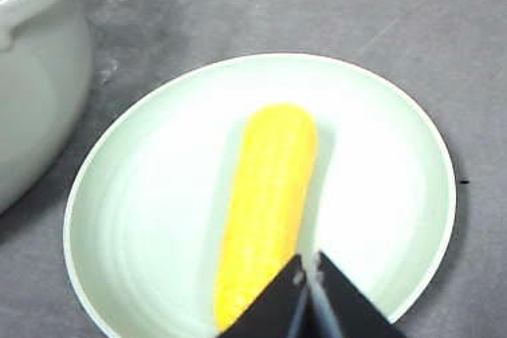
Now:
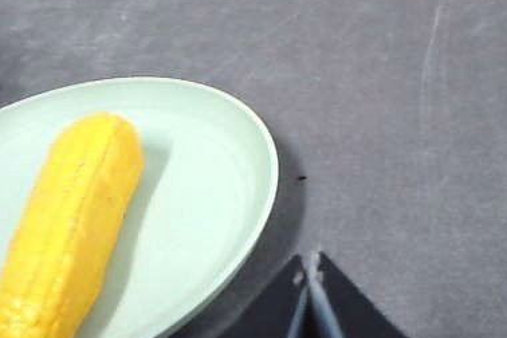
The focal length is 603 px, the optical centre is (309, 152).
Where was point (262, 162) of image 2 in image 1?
[433, 168]
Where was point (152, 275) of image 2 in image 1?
hidden
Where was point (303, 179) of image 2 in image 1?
[465, 183]
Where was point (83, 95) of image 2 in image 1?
[256, 67]
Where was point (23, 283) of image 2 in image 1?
[243, 283]
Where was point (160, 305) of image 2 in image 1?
hidden
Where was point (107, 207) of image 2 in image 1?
[297, 203]
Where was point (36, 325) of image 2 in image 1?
hidden
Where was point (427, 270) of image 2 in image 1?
out of view
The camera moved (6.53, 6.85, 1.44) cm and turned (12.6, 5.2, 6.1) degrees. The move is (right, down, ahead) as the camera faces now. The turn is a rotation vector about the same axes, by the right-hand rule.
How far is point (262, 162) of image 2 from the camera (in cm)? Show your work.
In image 1: (433, 168)
Lens distortion: small
With the camera's turn undone = (433, 168) rotated by (-12.6, -5.2, -6.1) degrees = (388, 292)
Parallax in y = 292 − 162 = 130 px
Pixels from centre = 292 − 152 = 140 px
Depth = (focal length × move down − pixels from centre × move ahead) ÷ parallax = (603 × 6.85 − 140 × 1.44) ÷ 130 = (4130.55 − 201.6) ÷ 130 = 3928.95 ÷ 130 = 30.2 cm
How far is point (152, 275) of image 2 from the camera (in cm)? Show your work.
In image 1: hidden, so can't triangulate
Depth by eye ≈ 27.1 cm
